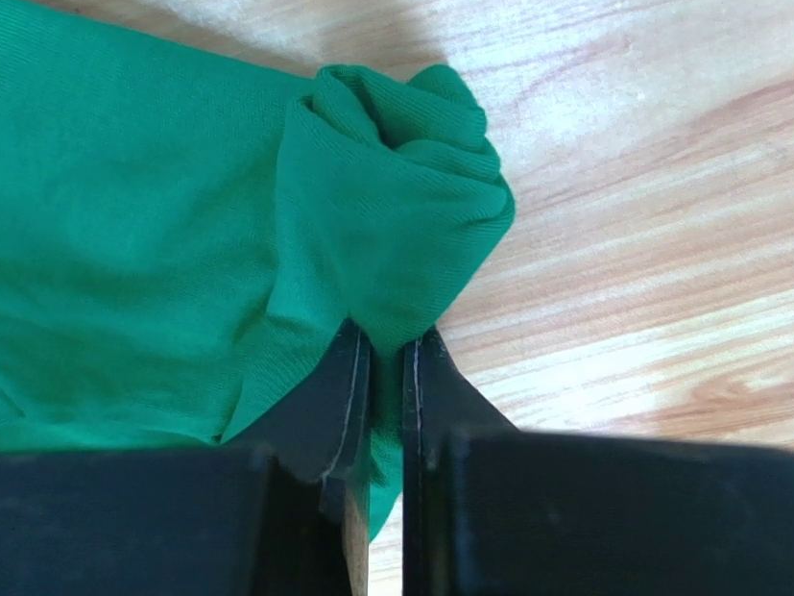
1. How much approach distance remains between the fingertips and the shirt located at (67, 208)?
A) 13 millimeters B) 7 millimeters C) 3 millimeters D) 27 millimeters
D) 27 millimeters
2. does the gripper need to shift left to line up with the shirt located at (67, 208)
A) Yes B) No
A) Yes
